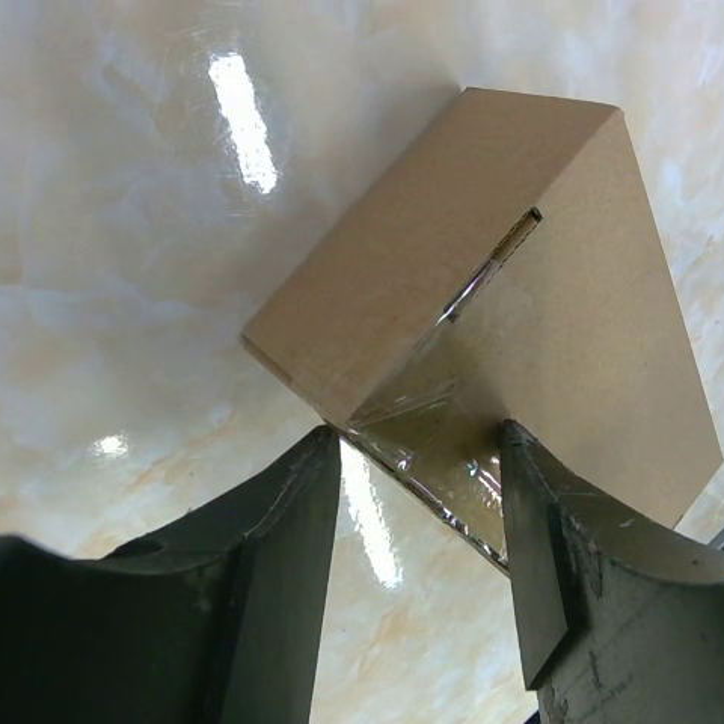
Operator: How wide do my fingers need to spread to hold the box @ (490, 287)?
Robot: The width of the box @ (490, 287) is 9.0 centimeters.
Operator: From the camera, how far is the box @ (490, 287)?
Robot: Along the camera's viewing axis, the box @ (490, 287) is 12.4 centimeters out.
